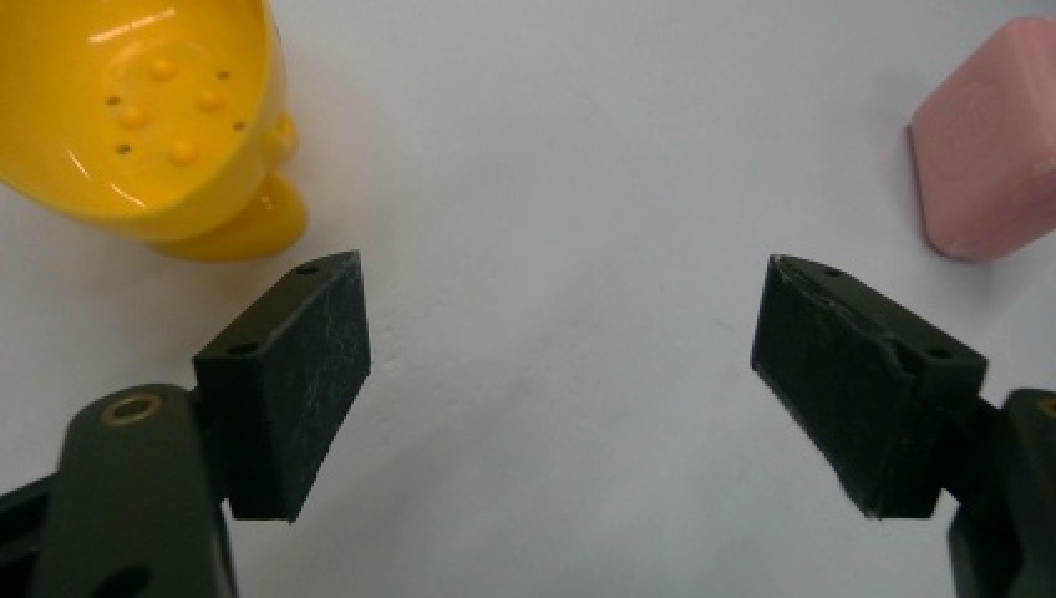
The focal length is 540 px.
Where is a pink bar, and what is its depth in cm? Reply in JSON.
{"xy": [985, 120], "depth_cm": 19.0}
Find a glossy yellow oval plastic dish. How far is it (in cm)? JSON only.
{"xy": [148, 133], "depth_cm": 15.7}
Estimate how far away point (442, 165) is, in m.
0.193
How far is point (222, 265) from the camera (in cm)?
16.4
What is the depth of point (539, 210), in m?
0.189
